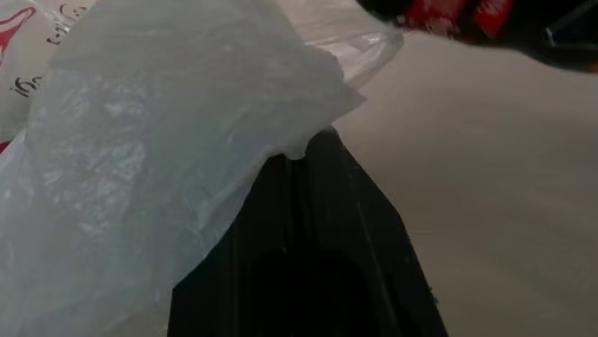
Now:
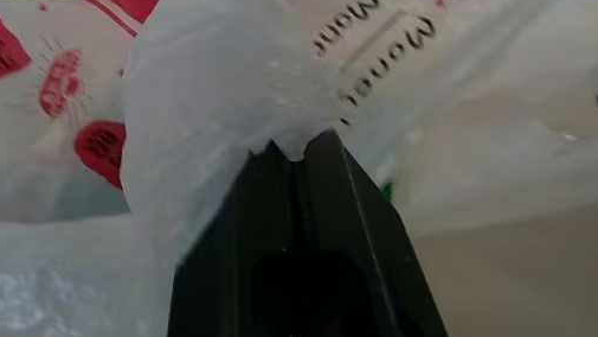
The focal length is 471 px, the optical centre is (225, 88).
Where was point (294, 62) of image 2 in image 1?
moved
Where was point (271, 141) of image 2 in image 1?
moved
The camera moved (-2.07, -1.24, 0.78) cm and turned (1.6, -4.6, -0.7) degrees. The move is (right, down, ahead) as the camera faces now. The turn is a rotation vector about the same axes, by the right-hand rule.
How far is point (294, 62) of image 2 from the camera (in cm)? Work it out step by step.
Same point in image 1: it moved, so can't triangulate
Estimated depth ≈ 9.3 cm
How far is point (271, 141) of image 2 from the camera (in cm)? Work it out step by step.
Same point in image 1: it moved, so can't triangulate
Estimated depth ≈ 8.1 cm
